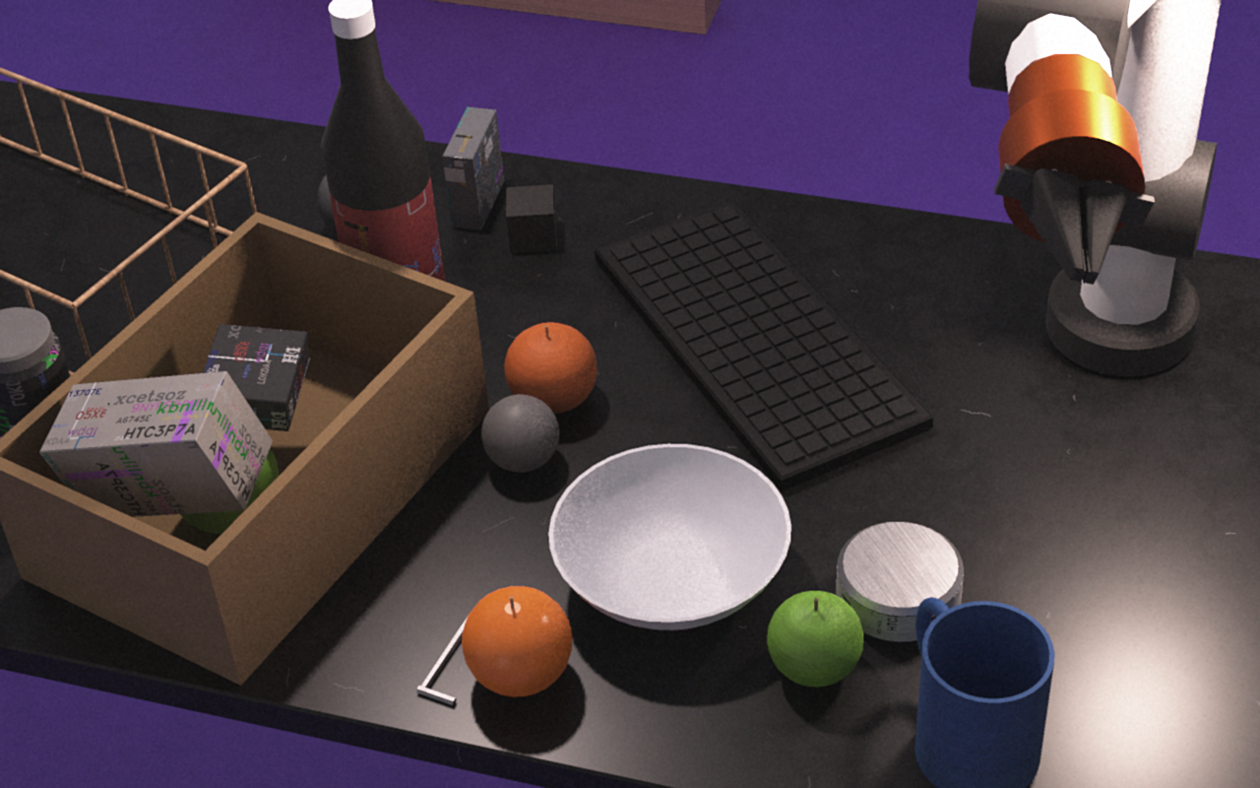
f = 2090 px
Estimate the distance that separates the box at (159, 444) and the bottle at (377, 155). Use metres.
0.28m
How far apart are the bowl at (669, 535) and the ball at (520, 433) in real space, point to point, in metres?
0.13m
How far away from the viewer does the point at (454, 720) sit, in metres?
1.37m
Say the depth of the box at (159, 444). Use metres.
1.36m
